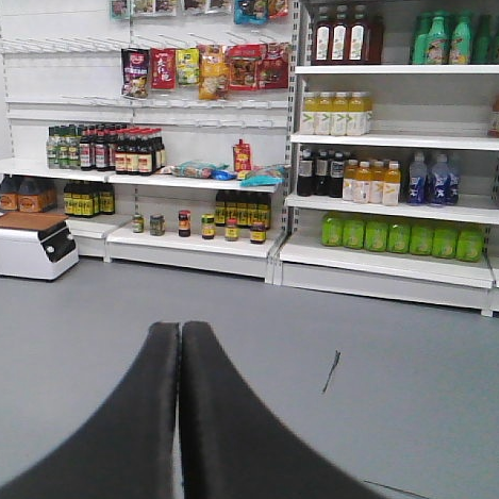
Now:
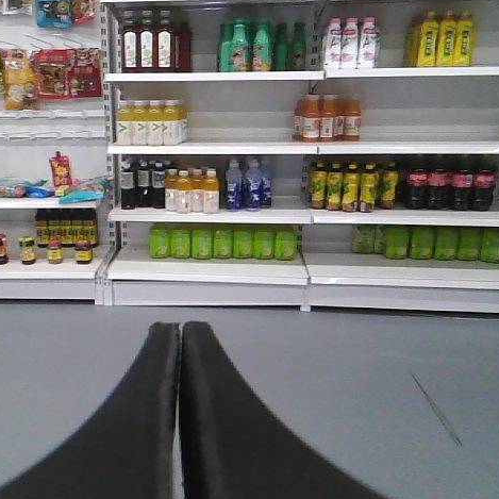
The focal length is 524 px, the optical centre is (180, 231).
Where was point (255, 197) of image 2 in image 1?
[440, 193]
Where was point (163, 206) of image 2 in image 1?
[339, 196]
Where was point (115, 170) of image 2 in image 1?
[293, 159]
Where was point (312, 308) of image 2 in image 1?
[494, 313]
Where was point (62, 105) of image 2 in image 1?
[249, 96]
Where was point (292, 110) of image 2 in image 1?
[489, 104]
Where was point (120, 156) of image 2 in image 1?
[300, 146]
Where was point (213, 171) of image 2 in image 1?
[396, 164]
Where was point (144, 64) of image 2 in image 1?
[334, 57]
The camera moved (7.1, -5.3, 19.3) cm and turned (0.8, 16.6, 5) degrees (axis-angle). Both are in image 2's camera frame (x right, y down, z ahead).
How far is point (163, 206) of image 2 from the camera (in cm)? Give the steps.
Same point in image 1: (339, 196)
Lens distortion: small
Without the rotation = (339, 196) rotated by (-0.8, -16.6, -5) degrees = (180, 198)
Parallax in x = 180 - 163 = 17 px
Pixels from centre = 180 - 180 = 0 px
Depth = (focal length · move right - pixels from centre · move ahead) / parallax = (524 · 7.1 - 0 · 19.3) / 17 = (3720.4 - 0) / 17 = 3720.4 / 17 = 218.8 cm
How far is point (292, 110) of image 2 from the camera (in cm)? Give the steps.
Same point in image 1: (489, 104)
Lens distortion: small
Without the rotation = (489, 104) rotated by (-0.8, -16.6, -5) degrees = (299, 108)
Parallax in x = 299 - 292 = 7 px, too small to triangulate
Estimated depth ≈ 223.6 cm
